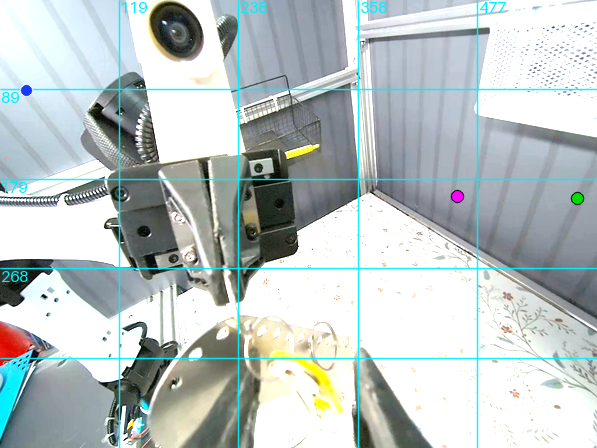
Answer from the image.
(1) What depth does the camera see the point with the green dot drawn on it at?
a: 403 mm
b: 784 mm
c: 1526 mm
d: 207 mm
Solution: a
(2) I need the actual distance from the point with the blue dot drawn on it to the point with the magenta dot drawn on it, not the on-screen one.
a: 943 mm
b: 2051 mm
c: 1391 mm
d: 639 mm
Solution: a
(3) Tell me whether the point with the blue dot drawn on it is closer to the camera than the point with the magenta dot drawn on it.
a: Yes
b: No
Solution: a
